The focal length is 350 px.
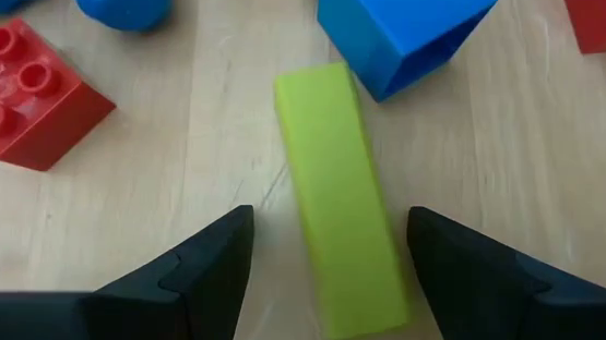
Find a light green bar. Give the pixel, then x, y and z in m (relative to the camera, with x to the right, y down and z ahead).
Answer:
(342,206), at (0.011, 0.010, 0.096)

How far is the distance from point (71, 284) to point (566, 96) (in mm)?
169

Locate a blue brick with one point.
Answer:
[401, 15]

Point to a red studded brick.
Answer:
(23,96)

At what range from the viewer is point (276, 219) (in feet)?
0.360

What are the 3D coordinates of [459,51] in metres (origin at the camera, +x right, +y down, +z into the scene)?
(0.053, -0.040, 0.120)

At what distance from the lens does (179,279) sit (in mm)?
64

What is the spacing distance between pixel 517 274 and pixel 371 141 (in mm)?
60

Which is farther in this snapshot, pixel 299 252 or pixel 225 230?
pixel 299 252

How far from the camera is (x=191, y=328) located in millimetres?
61

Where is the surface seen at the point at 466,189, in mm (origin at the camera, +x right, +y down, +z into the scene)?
(51, 6, 112)

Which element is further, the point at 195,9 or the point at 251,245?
the point at 195,9

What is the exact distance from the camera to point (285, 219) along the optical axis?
11.0cm

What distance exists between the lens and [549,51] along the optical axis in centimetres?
12.0

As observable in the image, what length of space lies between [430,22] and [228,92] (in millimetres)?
65

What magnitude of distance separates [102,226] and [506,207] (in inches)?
4.97

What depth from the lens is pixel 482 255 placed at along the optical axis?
0.073 m

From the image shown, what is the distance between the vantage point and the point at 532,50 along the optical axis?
120mm

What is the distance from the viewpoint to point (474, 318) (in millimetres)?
75
